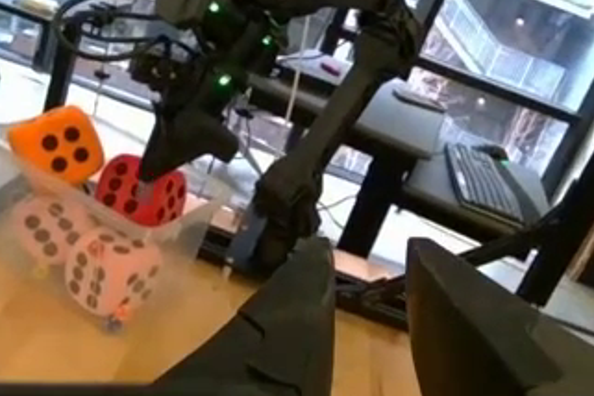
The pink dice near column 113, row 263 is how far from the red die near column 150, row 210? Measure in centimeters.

9.2

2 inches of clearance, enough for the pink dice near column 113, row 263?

No

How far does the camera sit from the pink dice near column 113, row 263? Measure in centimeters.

64.9

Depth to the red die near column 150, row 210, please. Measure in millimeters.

722

